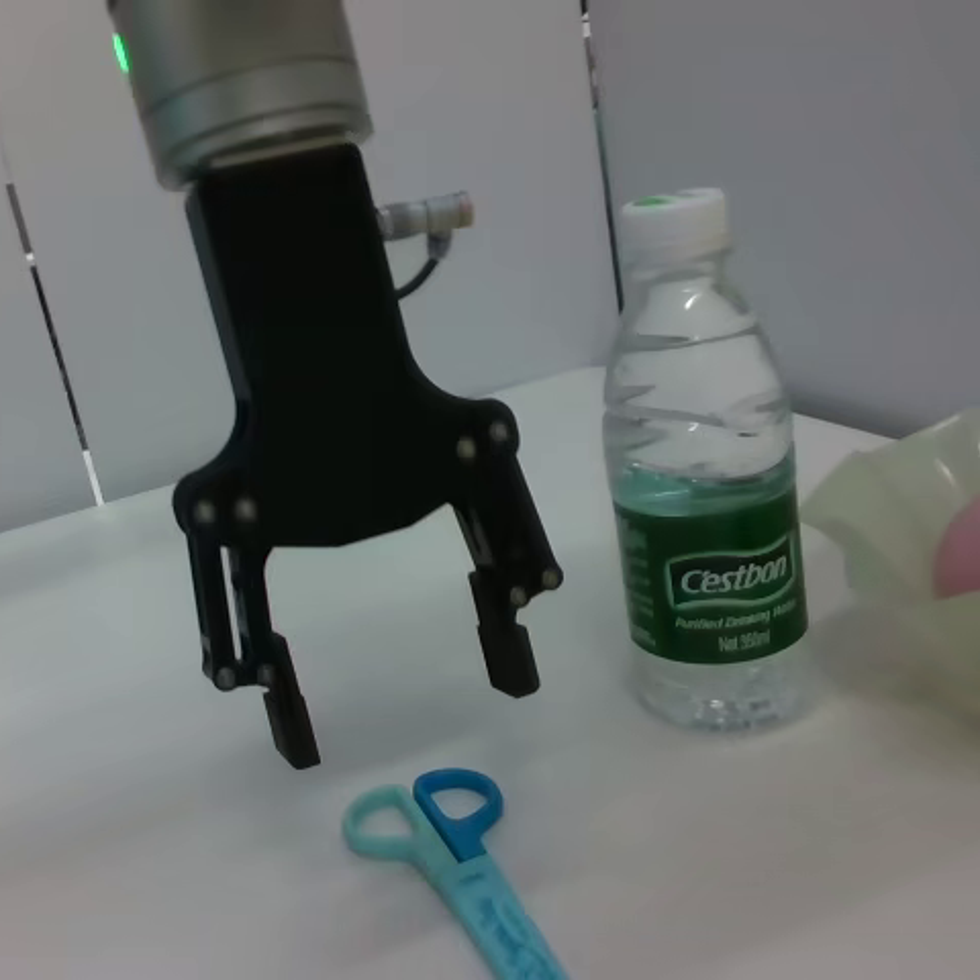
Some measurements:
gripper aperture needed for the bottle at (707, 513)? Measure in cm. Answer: 5.8cm.
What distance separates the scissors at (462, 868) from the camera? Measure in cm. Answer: 36.9cm.
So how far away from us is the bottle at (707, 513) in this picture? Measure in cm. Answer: 39.1cm.
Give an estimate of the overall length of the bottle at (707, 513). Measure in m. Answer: 0.176m.
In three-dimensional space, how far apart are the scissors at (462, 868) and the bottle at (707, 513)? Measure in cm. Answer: 13.4cm.
